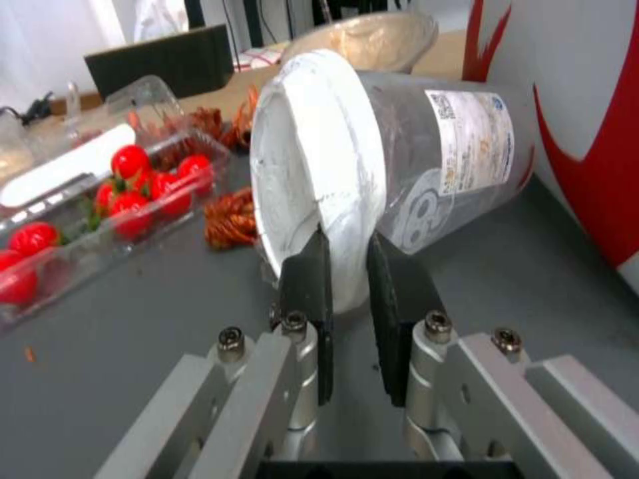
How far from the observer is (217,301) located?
21.3cm

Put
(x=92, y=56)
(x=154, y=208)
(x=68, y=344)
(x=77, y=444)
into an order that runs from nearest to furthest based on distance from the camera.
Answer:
(x=77, y=444) < (x=68, y=344) < (x=154, y=208) < (x=92, y=56)

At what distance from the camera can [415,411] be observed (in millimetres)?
90

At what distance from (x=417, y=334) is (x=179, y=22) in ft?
2.129

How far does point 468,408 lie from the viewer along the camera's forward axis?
7.2 cm

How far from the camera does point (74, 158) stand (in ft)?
1.130

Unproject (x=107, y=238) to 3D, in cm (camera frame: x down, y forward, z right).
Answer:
(-0.3, 24.5, -16.2)

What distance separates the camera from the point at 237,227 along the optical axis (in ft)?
0.783

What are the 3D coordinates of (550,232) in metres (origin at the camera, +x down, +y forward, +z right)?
(-0.005, 0.202, 0.146)

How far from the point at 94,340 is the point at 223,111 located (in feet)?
1.146

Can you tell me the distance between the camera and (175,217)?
0.924 ft

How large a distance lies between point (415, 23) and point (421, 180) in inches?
10.26

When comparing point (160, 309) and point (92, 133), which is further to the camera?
point (92, 133)

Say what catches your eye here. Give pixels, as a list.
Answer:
- clear cup (399,153)

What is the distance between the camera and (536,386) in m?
0.073

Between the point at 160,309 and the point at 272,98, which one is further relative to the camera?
the point at 160,309

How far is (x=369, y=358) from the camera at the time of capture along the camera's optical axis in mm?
165

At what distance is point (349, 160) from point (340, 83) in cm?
2.5
